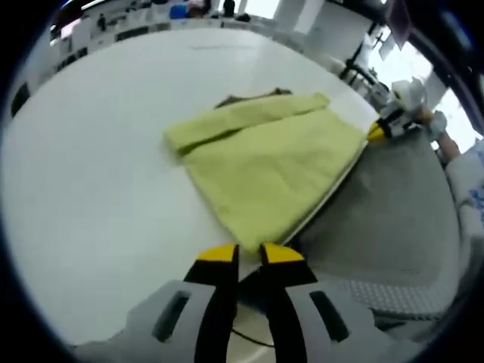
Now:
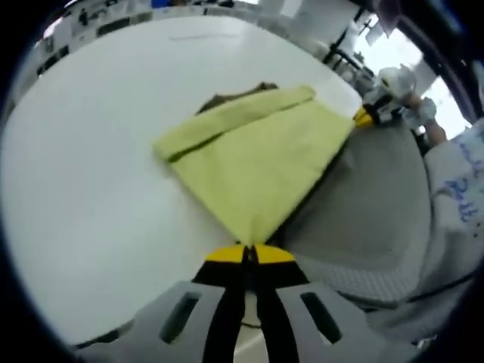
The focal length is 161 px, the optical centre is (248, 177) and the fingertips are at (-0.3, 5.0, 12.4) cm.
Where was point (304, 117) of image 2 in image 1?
[318, 124]
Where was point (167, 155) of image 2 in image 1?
[178, 145]
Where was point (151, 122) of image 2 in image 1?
[162, 116]
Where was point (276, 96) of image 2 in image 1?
[290, 100]
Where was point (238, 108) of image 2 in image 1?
[252, 108]
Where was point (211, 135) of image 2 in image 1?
[223, 131]
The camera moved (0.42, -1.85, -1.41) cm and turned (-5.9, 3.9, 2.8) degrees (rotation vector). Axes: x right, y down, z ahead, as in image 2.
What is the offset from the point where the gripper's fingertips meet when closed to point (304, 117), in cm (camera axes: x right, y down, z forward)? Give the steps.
Match in image 1: (318, 124)
Lens distortion: large, but it mostly cancels out here
Without the rotation = (318, 124) rotated by (5.9, -3.9, -2.8) degrees = (305, 103)
Disparity in y = 103 - 117 = -14 px
Pixels from centre = 103 - 177 = -74 px
Depth = (focal length * move down - pixels from centre * move ahead) / disparity = (161 * (-1.85) - (-74) * (-1.41)) / (-14) = (-297.85 - 104.34) / (-14) = -402.19 / (-14) = 28.7 cm
Right of the camera: about 11.0 cm
Down from the camera: about -11.8 cm
Offset = (right, down, depth) - fingertips = (11.0, -11.8, 28.7) - (-0.3, 5.0, 12.4) = (11.3, -16.8, 16.3) cm
Between the fingers? no
